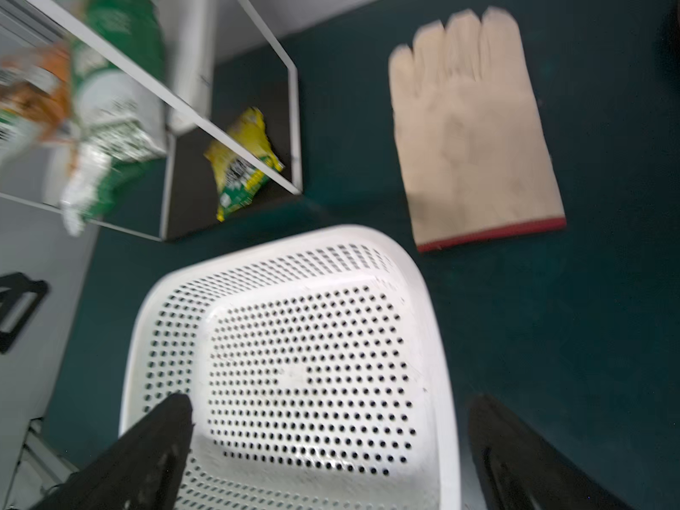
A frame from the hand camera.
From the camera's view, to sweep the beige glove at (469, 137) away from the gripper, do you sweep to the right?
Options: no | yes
yes
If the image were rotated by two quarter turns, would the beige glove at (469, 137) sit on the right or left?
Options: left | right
left
